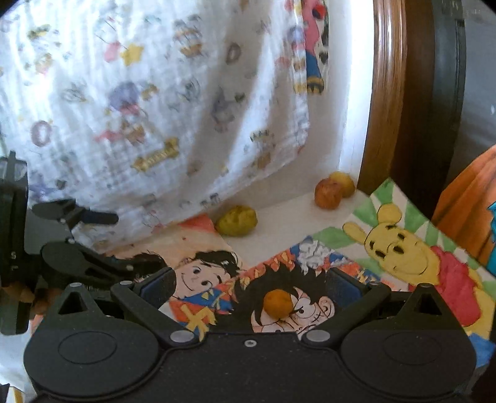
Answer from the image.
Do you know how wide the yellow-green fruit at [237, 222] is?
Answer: 6.8 centimetres
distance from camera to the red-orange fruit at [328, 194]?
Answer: 45.8 centimetres
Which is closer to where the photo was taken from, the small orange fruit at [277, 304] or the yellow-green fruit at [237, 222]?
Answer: The small orange fruit
